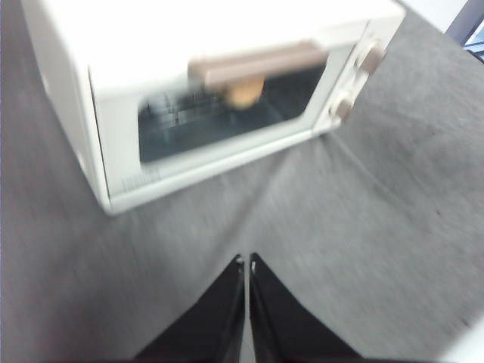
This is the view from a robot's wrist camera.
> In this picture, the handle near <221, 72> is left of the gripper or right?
Aligning the TCP with the handle near <221, 72> requires a shift to the left.
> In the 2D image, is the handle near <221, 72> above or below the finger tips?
The handle near <221, 72> appears above the finger tips in the 2D image.
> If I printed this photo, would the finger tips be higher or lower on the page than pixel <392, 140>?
In the photo, the finger tips appear lower than pixel <392, 140>.
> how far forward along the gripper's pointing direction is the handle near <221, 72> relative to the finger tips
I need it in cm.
To be level with the handle near <221, 72>, the gripper must still advance 17.1cm.
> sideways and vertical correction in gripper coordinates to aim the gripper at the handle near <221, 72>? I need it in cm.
Aligning the claw with the handle near <221, 72> in gripper coordinates takes 2.1cm left and 5.8cm up.
